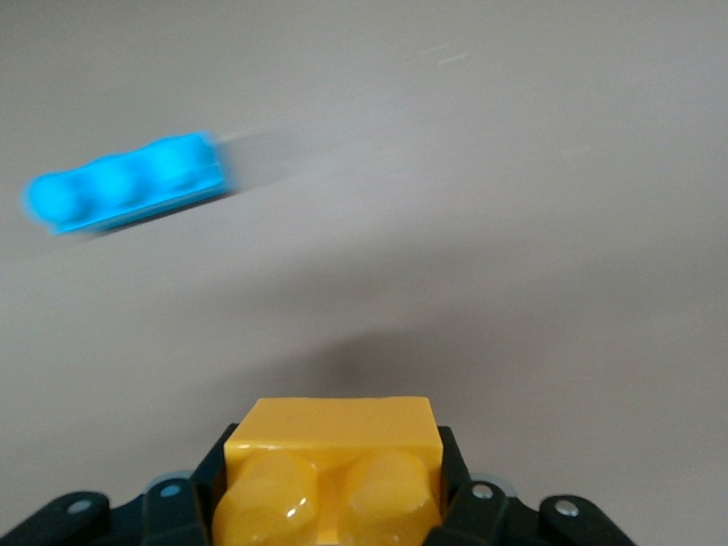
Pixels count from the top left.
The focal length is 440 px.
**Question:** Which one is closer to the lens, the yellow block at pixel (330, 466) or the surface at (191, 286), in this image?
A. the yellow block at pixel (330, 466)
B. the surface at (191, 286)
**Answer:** A. the yellow block at pixel (330, 466)

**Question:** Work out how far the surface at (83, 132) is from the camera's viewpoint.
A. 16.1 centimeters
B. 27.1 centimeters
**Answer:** B. 27.1 centimeters

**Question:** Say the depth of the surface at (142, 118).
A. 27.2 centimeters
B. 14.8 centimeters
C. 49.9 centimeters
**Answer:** A. 27.2 centimeters

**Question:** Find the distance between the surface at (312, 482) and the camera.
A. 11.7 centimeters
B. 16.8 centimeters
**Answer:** A. 11.7 centimeters

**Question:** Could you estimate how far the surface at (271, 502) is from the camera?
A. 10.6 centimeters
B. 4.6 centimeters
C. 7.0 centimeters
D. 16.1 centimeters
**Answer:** A. 10.6 centimeters

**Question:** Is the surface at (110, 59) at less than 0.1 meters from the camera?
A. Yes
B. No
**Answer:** B. No

